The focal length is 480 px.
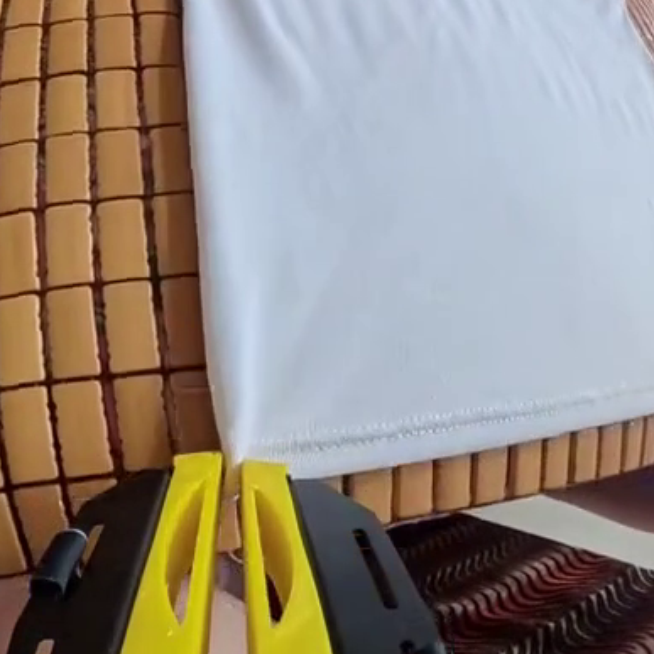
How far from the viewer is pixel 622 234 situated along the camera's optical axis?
33.5 cm

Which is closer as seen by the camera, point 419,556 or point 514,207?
point 514,207

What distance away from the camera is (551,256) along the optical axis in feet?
0.988

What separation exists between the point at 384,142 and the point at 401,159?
13 millimetres

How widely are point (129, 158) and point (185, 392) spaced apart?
129mm

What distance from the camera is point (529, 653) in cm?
36.0

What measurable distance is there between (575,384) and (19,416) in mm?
319

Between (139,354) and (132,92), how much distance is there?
6.07 inches

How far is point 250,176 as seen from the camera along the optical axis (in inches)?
9.51

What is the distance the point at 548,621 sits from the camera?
1.296 ft

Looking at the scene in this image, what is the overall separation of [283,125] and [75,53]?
0.132 metres

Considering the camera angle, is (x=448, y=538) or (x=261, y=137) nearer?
(x=261, y=137)

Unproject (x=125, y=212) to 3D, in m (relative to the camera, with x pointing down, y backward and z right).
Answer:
(-0.061, -0.224, -0.097)

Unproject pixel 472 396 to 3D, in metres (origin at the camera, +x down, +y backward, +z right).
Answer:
(0.035, -0.259, 0.081)

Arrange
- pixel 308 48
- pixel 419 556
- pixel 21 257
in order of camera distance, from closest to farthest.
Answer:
1. pixel 21 257
2. pixel 308 48
3. pixel 419 556

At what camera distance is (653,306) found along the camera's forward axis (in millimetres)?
336

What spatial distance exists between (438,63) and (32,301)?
285 mm

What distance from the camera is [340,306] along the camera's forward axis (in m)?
0.244

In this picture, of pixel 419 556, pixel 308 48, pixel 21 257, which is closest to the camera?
pixel 21 257

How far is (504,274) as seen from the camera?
0.283 metres

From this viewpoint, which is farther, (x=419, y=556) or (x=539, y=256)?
(x=419, y=556)

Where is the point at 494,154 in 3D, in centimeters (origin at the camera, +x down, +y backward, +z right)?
(-11.4, -30.0, 10.9)

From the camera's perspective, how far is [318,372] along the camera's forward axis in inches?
9.31
